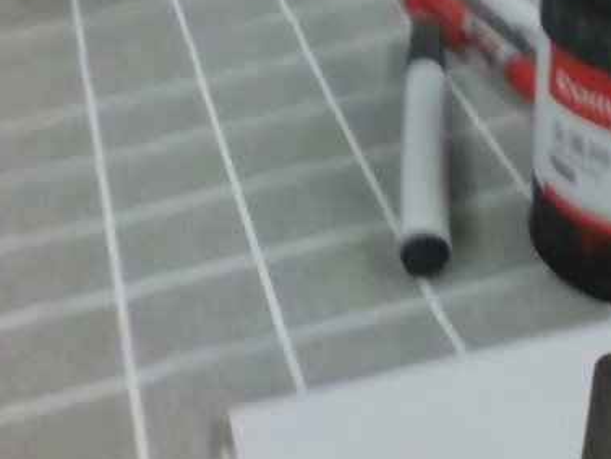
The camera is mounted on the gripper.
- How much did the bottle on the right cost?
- The photo can't show that.
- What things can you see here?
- There are some markers, a dark bottle with a red and white label, and a blank white sheet or card on a grey surface with white lines.
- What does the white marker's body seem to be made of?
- Probably plastic.
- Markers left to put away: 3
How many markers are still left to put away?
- 3 markers.
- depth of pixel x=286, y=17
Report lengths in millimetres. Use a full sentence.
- Measured from the camera, pixel x=286, y=17 is 455mm away.
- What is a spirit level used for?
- It is used to check whether a surface is perfectly horizontal or vertical.
